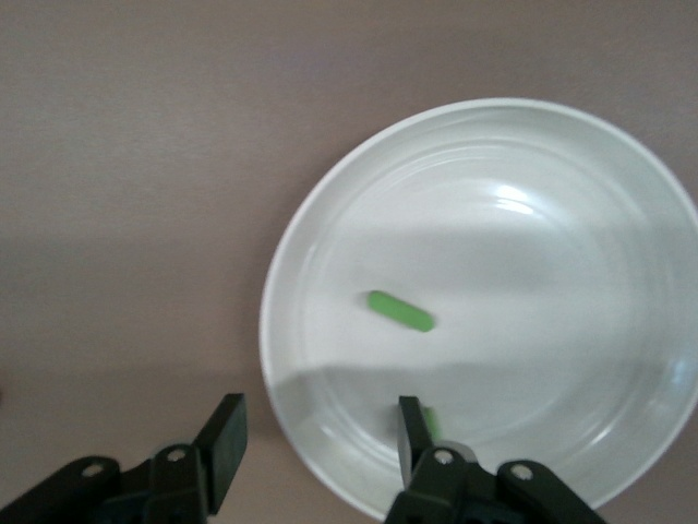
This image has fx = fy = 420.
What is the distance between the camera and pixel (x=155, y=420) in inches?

Somewhere near 8.4in.

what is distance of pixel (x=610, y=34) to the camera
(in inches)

About 7.3in from the camera.

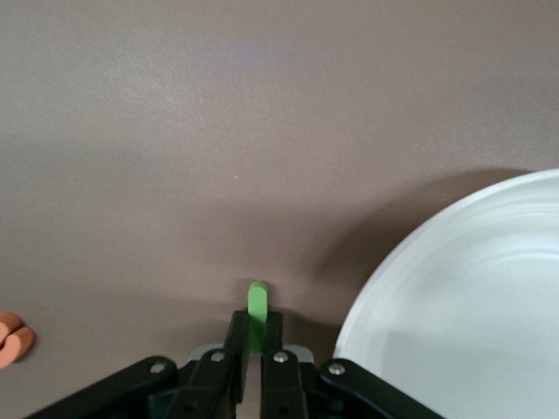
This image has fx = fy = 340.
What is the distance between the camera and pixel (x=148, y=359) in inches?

Somewhere near 4.5in.

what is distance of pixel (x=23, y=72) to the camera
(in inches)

About 6.0in from the camera.

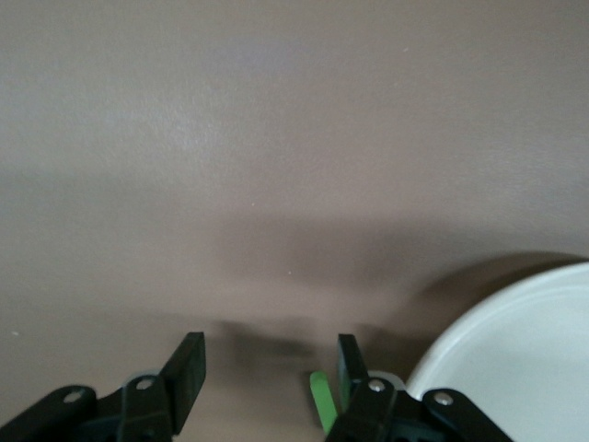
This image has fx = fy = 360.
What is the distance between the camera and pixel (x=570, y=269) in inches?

Somewhere near 5.7in.

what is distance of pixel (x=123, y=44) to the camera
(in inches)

About 6.4in from the camera.

